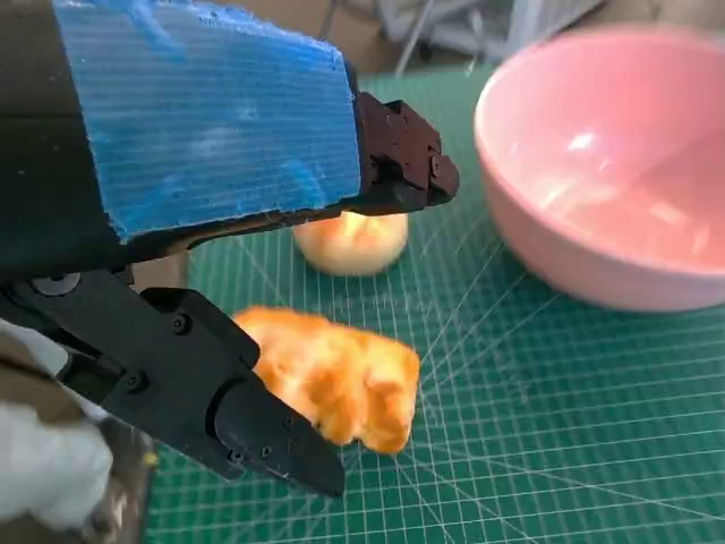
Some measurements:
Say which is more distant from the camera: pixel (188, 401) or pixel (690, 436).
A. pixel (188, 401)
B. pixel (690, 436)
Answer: B.
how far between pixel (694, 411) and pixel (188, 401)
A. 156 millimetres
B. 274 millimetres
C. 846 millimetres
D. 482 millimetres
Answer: B.
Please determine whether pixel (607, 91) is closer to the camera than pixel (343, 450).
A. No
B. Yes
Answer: A.
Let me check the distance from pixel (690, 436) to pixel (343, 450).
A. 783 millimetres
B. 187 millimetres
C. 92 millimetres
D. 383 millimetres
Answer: B.
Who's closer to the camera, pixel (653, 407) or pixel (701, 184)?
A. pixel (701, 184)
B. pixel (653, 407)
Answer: B.
